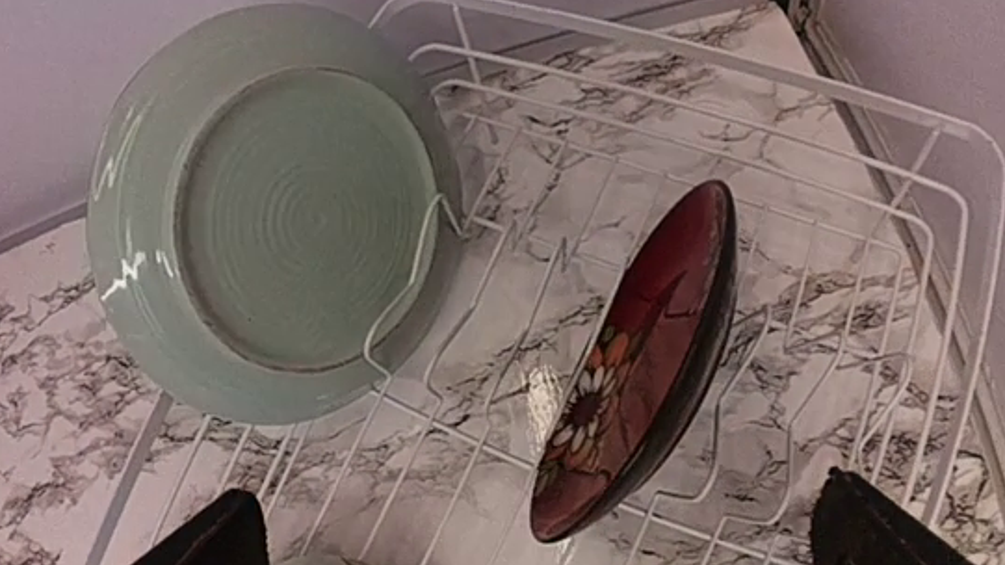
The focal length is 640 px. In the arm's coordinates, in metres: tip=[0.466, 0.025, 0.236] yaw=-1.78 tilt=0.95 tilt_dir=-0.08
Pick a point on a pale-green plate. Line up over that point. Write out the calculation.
Pale-green plate: at (274, 164)
Where the gripper would land: (597, 525)
Error right in the image ≈ -0.124 m
Error up in the image ≈ 0.137 m
Image right, in the arm's axes = (cos(yaw), sin(yaw)) = (cos(-1.78), sin(-1.78)) = (-0.208, -0.978)
Image up, in the arm's axes = (-sin(yaw), cos(yaw)) = (0.978, -0.208)
Move = error right × image right + error up × image up = -0.124 × (-0.208, -0.978) + 0.137 × (0.978, -0.208) = (0.160, 0.093) m
Goal = tip + move = (0.466, 0.025) + (0.160, 0.093) = (0.626, 0.118) m
Length of the move = √(0.160² + 0.093²) = 0.185 m
Lined up already (within 0.02 m)? 0.185 ≥ 0.02, so no
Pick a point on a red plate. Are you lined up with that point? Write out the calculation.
Red plate: at (658, 380)
Where the gripper would land: (597, 525)
Error right in the image ≈ 0.022 m
Error up in the image ≈ 0.046 m
Image right, in the arm's axes = (cos(yaw), sin(yaw)) = (cos(-1.78), sin(-1.78)) = (-0.208, -0.978)
Image up, in the arm's axes = (-sin(yaw), cos(yaw)) = (0.978, -0.208)
Move = error right × image right + error up × image up = 0.022 × (-0.208, -0.978) + 0.046 × (0.978, -0.208) = (0.040, -0.031) m
Goal = tip + move = (0.466, 0.025) + (0.040, -0.031) = (0.506, -0.006) m
Length of the move = √(0.040² + (-0.031)²) = 0.051 m
Lined up (within 0.02 m)? 0.051 ≥ 0.02, so no
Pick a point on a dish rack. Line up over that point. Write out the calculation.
Dish rack: at (467, 411)
Where the gripper would land: (597, 525)
Error right in the image ≈ -0.078 m
Error up in the image ≈ 0.061 m
Image right, in the arm's axes = (cos(yaw), sin(yaw)) = (cos(-1.78), sin(-1.78)) = (-0.208, -0.978)
Image up, in the arm's axes = (-sin(yaw), cos(yaw)) = (0.978, -0.208)
Move = error right × image right + error up × image up = -0.078 × (-0.208, -0.978) + 0.061 × (0.978, -0.208) = (0.076, 0.064) m
Goal = tip + move = (0.466, 0.025) + (0.076, 0.064) = (0.542, 0.089) m
Length of the move = √(0.076² + 0.064²) = 0.099 m
Lined up already (within 0.02 m)? 0.099 ≥ 0.02, so no
